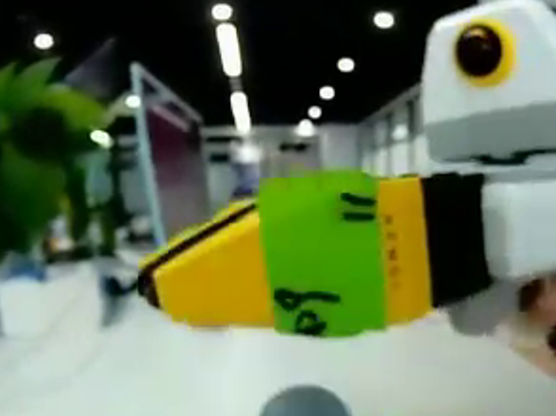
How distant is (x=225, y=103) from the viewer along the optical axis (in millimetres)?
6062

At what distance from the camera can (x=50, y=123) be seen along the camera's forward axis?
35.5cm

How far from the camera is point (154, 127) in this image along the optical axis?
46.8 centimetres

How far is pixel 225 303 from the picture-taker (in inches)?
2.61

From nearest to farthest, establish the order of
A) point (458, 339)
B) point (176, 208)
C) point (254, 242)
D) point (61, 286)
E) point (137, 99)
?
point (254, 242) < point (458, 339) < point (61, 286) < point (137, 99) < point (176, 208)

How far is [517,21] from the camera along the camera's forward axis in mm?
117

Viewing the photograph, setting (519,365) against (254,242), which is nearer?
(254,242)

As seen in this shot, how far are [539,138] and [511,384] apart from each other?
149mm

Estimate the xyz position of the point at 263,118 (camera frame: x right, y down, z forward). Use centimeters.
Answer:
(-24.9, -148.9, 655.9)

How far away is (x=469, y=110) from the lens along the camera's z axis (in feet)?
0.456

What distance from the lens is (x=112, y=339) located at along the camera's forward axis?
0.956 feet

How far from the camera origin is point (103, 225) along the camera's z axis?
1.545 ft

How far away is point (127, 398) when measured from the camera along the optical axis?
0.193 m

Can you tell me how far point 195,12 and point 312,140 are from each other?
3.045 metres

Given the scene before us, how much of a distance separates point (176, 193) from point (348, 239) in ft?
1.597

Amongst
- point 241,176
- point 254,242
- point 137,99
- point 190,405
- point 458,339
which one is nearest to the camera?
point 254,242

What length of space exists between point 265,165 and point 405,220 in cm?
621.4

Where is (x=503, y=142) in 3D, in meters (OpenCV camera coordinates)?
(0.080, -0.028, 0.130)

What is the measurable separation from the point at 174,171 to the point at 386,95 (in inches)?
224.55

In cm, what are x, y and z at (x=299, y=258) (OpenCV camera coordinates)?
(0.3, 0.8, 6.5)

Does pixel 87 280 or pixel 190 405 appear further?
pixel 87 280

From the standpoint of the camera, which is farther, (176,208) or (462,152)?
(176,208)

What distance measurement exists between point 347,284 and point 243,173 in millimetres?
6227
